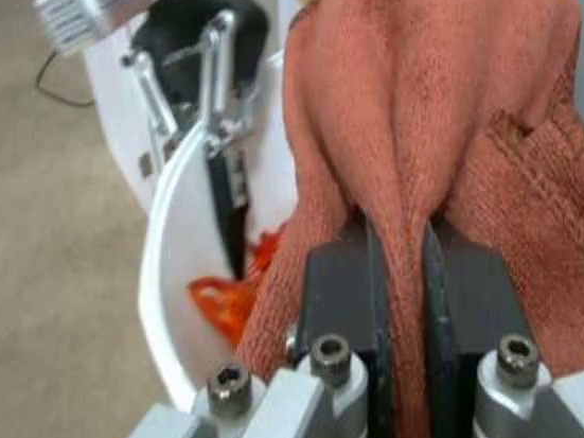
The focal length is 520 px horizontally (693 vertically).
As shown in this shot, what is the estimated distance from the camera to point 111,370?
3.651 ft

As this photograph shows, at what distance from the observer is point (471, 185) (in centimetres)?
12.9

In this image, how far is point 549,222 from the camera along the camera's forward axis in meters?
0.129

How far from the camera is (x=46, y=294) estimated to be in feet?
4.174

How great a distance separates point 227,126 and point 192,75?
2.9cm

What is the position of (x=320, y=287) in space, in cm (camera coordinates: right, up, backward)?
(0.6, -1.0, -10.2)

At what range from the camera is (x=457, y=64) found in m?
0.129

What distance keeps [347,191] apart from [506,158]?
0.044m

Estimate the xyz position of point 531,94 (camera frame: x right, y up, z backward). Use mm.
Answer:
(69, 27, -141)

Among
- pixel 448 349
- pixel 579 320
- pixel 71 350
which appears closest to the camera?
pixel 448 349

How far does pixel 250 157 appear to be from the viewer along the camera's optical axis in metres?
0.339

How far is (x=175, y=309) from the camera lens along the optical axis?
0.817 feet

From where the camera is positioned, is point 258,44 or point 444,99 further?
point 258,44

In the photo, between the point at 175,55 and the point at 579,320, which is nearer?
the point at 579,320

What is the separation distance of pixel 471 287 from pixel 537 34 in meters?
0.081

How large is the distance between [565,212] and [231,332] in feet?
0.550

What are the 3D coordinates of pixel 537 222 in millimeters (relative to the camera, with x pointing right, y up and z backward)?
(65, -1, -129)

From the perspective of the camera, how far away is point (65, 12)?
0.249 meters

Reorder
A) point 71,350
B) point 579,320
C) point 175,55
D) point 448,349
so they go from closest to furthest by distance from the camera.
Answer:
point 448,349
point 579,320
point 175,55
point 71,350

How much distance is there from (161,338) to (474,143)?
0.504 feet

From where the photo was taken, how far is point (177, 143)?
306 mm

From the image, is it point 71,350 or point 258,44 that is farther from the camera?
point 71,350

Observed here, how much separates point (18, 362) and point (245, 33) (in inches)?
42.29
